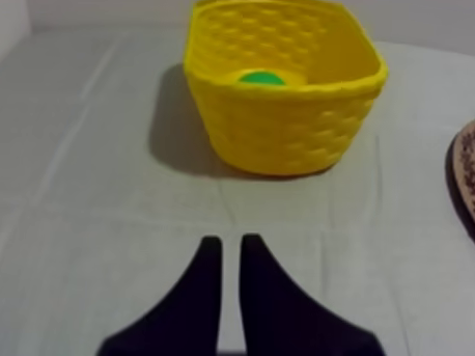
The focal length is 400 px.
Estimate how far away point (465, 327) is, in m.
0.270
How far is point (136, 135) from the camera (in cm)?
45.2
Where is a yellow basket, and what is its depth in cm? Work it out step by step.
Position in the image: (282, 128)
Endpoints: (184, 69), (373, 100)
Apparent size = sqrt((373 - 184)^2 + (100 - 69)^2) = 192 px
Physical size: about 17.0 cm
Depth = focal length * physical size / apparent size = 400 * 17.0 / 192 = 35.4 cm
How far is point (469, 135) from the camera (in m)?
0.442
